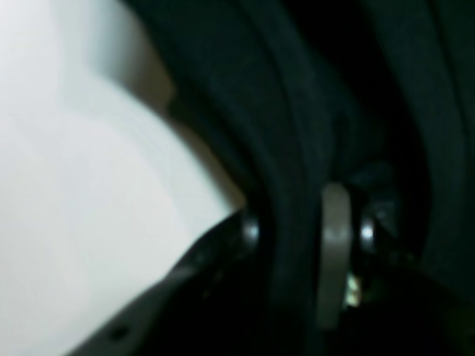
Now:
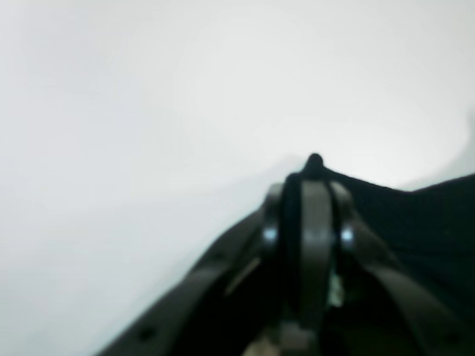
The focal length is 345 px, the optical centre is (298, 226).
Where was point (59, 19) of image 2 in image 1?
out of view
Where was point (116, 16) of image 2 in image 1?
out of view
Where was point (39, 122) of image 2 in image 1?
out of view
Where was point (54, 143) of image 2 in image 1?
out of view
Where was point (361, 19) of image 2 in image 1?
out of view
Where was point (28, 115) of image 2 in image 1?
out of view
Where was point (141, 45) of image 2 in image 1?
out of view
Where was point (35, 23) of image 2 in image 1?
out of view
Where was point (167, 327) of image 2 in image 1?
on the gripper
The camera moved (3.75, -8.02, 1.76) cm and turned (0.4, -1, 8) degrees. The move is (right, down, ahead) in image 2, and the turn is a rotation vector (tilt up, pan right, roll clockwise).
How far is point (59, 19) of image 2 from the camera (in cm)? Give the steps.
Match in image 1: out of view, so can't triangulate
Depth ≈ 10.1 cm
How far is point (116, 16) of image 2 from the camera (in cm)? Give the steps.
Match in image 1: out of view, so can't triangulate
Depth ≈ 10.9 cm
